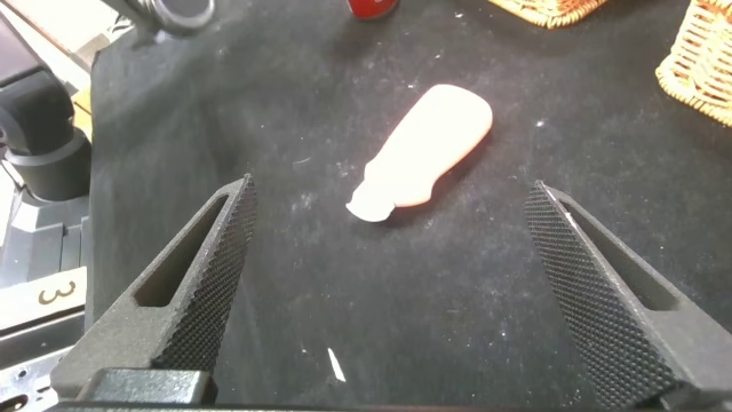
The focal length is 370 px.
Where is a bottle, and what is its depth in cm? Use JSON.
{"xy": [446, 125], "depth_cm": 26.0}
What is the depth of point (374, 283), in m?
0.244
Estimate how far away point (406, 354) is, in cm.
21.4
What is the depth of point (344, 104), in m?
0.344
